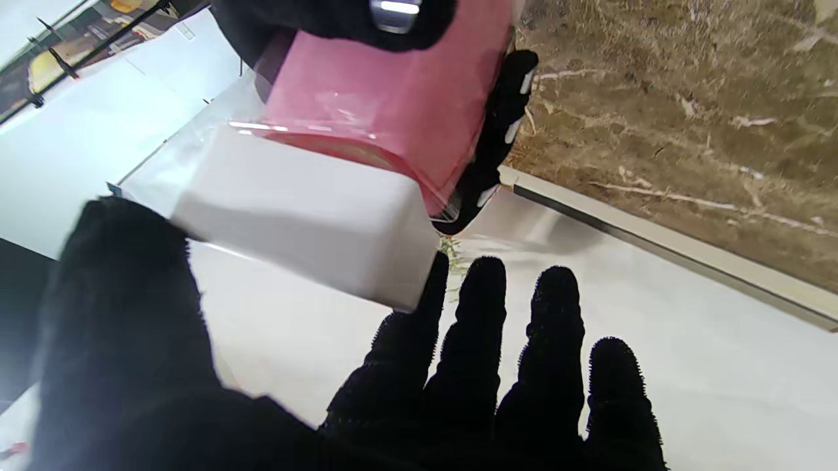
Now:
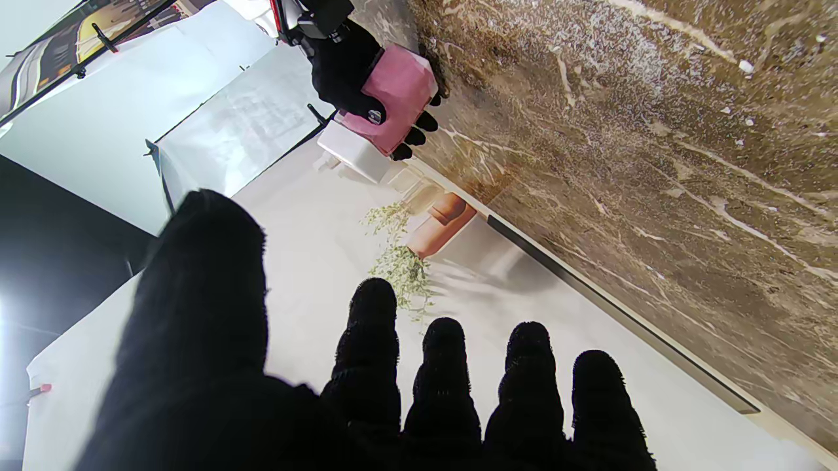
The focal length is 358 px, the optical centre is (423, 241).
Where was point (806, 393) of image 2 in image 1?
out of view
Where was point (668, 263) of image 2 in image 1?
[773, 153]
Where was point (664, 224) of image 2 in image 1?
[781, 97]
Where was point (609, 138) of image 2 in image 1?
[722, 0]
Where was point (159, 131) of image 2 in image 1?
[119, 174]
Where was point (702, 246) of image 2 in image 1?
[831, 108]
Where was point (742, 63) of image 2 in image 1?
out of view
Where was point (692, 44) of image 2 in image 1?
out of view
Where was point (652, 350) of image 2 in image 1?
[720, 287]
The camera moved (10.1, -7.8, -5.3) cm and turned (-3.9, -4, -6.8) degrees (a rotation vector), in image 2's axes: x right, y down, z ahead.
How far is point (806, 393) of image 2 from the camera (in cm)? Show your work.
Match in image 1: out of view, so can't triangulate
Depth ≈ 30.4 cm
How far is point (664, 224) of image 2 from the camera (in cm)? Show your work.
Match in image 1: (781, 97)
Lens distortion: small
With the camera's turn undone = (781, 97) rotated by (3.9, 4, 6.8) degrees = (864, 105)
Shift in x = 864 - 664 = 200 px
Pixels from centre = 864 - 423 = 441 px
Depth = (focal length · move right - pixels from centre · move ahead) / shift = (358 · 10.1 - 441 · (-5.3)) / 200 = (3615.8 - (-2337.3)) / 200 = 5953.1 / 200 = 29.8 cm
